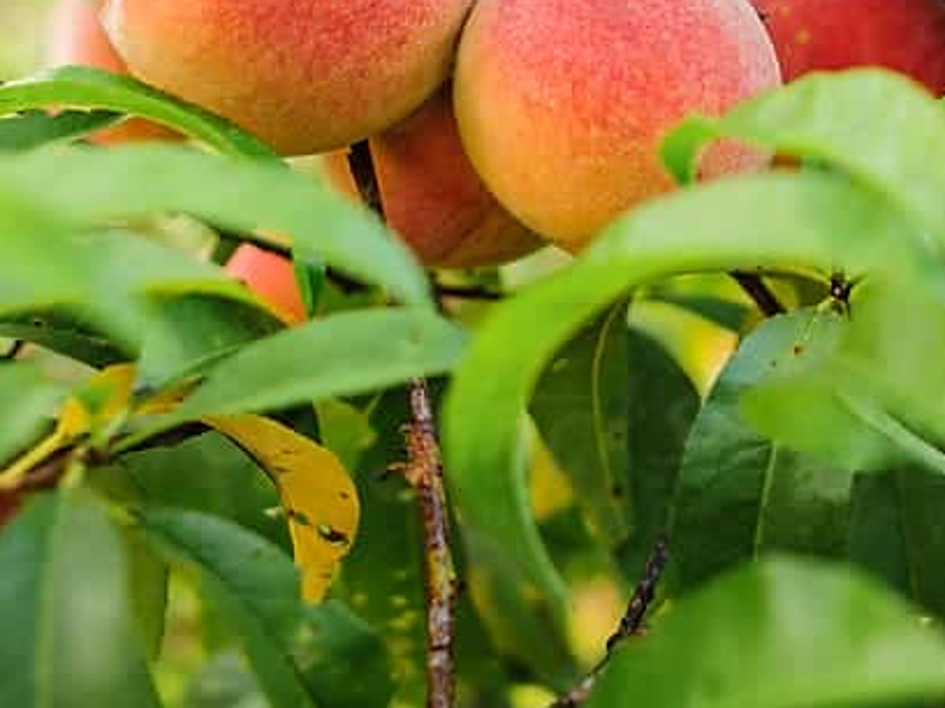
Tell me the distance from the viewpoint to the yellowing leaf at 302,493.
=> Approximately 48.8 centimetres.
